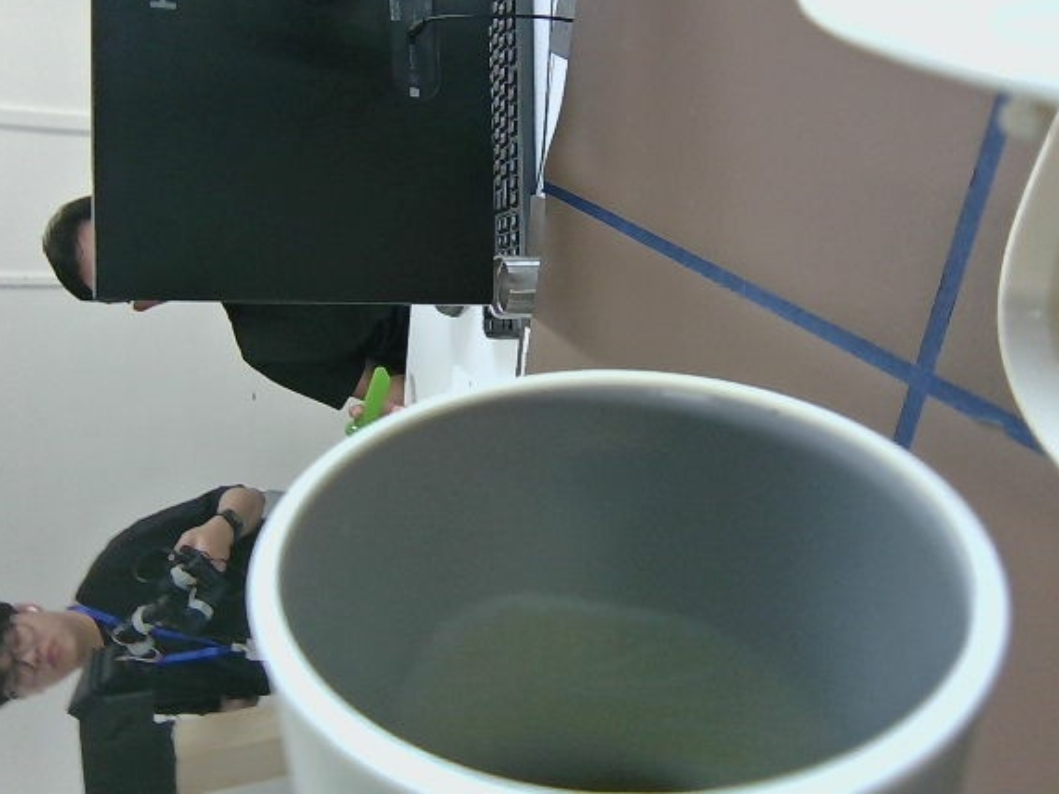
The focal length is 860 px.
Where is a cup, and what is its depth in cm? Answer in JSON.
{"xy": [590, 579], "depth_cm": 13.2}
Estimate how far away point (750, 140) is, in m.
0.484
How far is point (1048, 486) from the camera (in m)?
0.326
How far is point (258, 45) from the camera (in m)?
0.674
